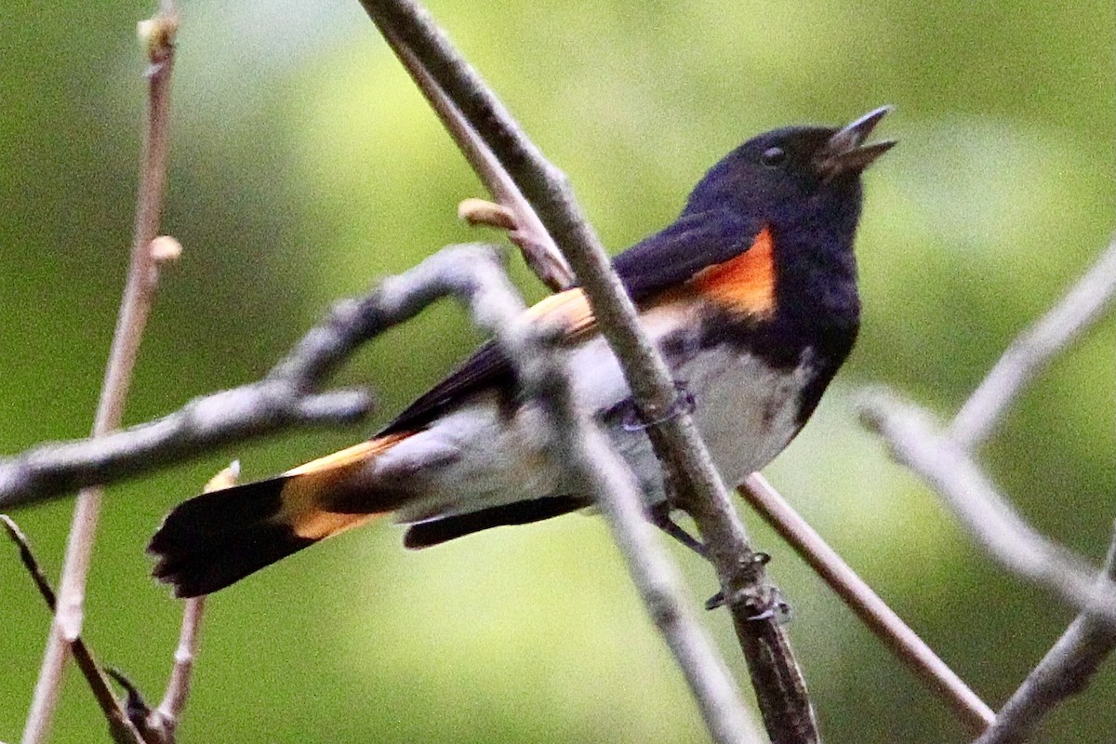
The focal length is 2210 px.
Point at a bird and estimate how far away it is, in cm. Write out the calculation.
Position in the image: (694, 307)
Edge pixels: (175, 591), (889, 145)
Span in the image = √((889 - 175)² + (591 - 145)²) = 842 px
Real span ≈ 12.2 cm
Distance = focal length · real span / span in the image = 2210 · 12.2 / 842 = 32.0 cm
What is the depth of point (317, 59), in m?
0.381
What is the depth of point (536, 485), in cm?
32.5
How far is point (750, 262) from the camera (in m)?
0.328
